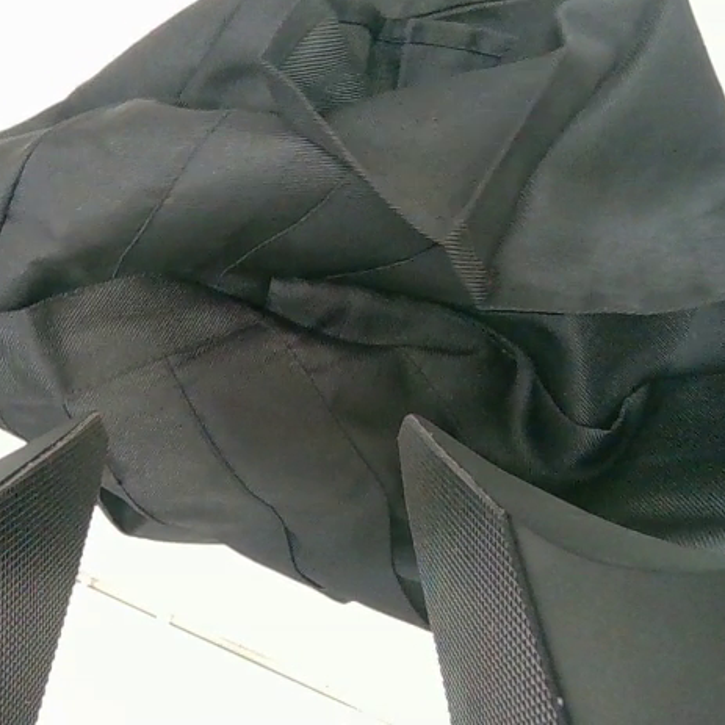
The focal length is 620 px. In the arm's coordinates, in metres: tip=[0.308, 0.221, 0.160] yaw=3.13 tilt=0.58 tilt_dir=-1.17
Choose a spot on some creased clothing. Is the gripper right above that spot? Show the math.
Creased clothing: pixel (292, 273)
Going straight down, the gripper lands at: (301, 351)
Error right in the picture ≈ -0.005 m
Error up in the picture ≈ 0.023 m
Picture right, in the arm's axes = (cos(yaw), sin(yaw)) = (cos(3.13), sin(3.13)) = (-1.000, 0.012)
Picture up, in the arm's axes = (-sin(yaw), cos(yaw)) = (-0.012, -1.000)
Move = error right × picture right + error up × picture up = -0.005 × (-1.000, 0.012) + 0.023 × (-0.012, -1.000) = (0.005, -0.023) m
Goal = tip + move = (0.308, 0.221) + (0.005, -0.023) = (0.313, 0.198) m
Length of the move = √(0.005² + (-0.023)²) = 0.024 m
Lined up (within 0.02 m)? 0.024 ≥ 0.02, so no
